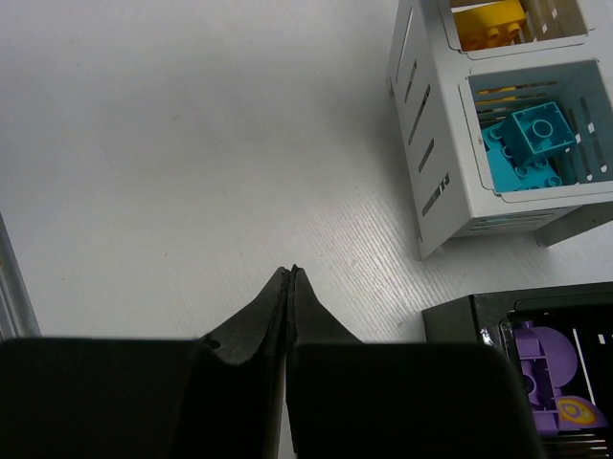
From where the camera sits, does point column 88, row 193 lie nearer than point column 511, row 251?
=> no
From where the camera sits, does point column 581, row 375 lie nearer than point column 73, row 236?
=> yes
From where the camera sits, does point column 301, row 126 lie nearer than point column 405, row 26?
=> no
